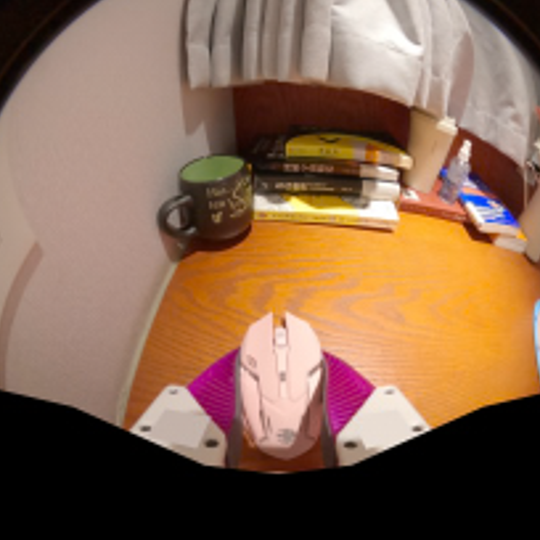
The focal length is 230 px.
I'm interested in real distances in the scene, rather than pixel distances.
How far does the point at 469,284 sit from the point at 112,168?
43.7 centimetres

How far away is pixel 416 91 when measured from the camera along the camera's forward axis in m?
0.174

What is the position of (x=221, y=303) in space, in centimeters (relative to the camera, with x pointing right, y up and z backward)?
(-5.2, -3.5, -24.2)

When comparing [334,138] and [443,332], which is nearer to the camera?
[443,332]

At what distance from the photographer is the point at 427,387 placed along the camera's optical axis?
0.533 ft

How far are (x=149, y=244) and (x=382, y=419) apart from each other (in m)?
0.245

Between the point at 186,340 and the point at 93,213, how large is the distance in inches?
5.79

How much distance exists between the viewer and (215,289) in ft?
0.831

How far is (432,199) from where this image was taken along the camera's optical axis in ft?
1.071

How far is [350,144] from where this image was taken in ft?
1.016

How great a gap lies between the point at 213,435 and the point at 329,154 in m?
0.350

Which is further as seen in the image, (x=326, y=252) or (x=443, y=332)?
(x=326, y=252)

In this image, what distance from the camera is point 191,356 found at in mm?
203

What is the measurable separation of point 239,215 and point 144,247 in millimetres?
113

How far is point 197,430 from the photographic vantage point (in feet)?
0.231

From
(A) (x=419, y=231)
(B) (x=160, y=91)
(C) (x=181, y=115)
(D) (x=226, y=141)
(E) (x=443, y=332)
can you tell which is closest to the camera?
(B) (x=160, y=91)

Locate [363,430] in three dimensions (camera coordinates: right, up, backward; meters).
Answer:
(0.035, -0.062, -0.067)

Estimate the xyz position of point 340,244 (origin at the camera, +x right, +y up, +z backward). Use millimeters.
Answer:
(91, 33, -291)

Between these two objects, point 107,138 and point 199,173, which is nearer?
point 107,138

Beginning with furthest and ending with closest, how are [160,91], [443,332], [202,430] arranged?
[443,332], [160,91], [202,430]

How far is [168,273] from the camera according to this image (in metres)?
0.265

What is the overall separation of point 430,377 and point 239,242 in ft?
0.913

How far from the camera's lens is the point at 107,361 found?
0.154m
